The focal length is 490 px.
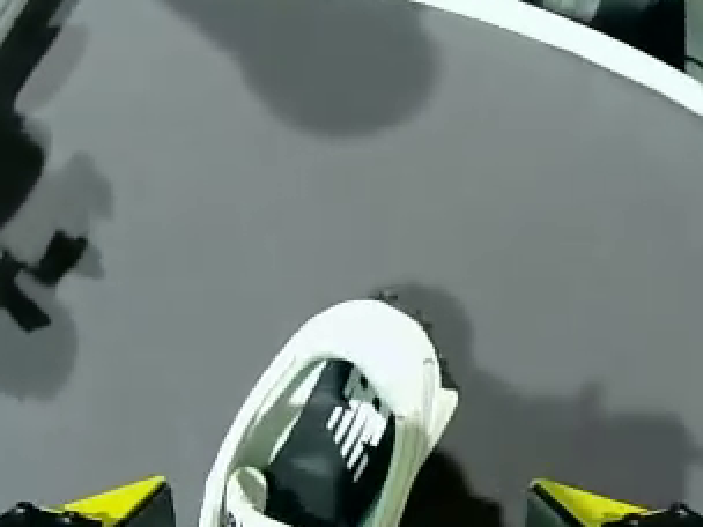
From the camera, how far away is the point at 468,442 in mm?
263

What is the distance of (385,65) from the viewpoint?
343 mm

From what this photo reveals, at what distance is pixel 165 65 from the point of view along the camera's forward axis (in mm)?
368

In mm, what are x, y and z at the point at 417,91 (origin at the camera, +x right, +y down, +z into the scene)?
(46, -124, 333)

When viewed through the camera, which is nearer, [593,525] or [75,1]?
[593,525]

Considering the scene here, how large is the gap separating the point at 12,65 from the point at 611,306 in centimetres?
59.6

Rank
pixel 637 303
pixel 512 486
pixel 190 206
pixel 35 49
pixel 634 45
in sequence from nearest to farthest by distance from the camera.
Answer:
pixel 512 486 < pixel 637 303 < pixel 190 206 < pixel 35 49 < pixel 634 45

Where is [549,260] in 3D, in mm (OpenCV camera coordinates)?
(123, -4, 289)

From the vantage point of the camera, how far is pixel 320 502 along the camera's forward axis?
0.755 feet

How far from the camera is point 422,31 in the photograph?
0.351 m

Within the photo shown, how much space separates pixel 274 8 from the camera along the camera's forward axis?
374 millimetres

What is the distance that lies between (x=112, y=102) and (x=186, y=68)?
70mm

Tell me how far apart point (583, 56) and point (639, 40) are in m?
0.403

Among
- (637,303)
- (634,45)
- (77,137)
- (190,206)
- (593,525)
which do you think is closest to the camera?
(593,525)

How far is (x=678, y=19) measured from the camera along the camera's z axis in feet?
1.964

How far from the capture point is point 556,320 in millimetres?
278

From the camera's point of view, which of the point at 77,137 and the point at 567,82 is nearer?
the point at 567,82

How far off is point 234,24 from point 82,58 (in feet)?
0.515

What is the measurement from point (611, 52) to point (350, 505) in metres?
0.385

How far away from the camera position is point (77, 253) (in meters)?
0.325

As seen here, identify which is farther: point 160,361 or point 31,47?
point 31,47

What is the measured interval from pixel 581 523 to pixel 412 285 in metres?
0.221

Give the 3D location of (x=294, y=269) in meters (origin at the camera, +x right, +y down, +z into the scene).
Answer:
(-0.035, 0.003, 0.303)
